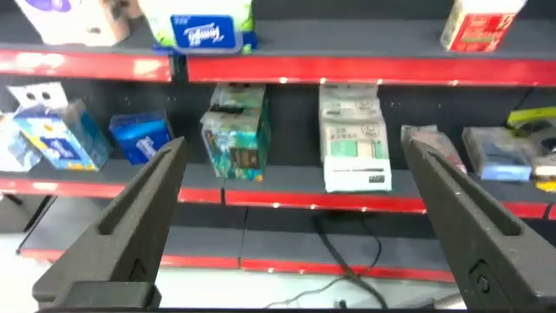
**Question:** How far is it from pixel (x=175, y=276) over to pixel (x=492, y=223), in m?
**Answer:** 1.321 m

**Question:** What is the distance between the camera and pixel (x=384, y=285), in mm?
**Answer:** 1114 mm

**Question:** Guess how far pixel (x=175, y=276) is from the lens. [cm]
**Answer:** 120.9 cm

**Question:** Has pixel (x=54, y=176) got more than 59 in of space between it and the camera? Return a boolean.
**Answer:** false

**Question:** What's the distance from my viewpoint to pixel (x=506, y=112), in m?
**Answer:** 0.896 m

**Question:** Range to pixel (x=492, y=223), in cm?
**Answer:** 7.9 cm

